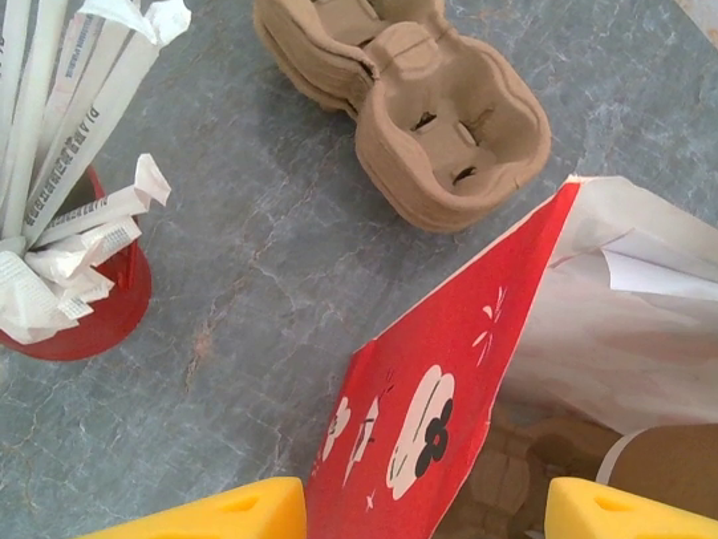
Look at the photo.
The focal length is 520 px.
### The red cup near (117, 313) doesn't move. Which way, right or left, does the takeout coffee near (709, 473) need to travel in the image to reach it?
Left.

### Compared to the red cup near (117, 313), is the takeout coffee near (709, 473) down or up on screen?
Down.

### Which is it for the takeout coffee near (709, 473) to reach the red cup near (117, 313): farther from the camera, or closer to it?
Farther.

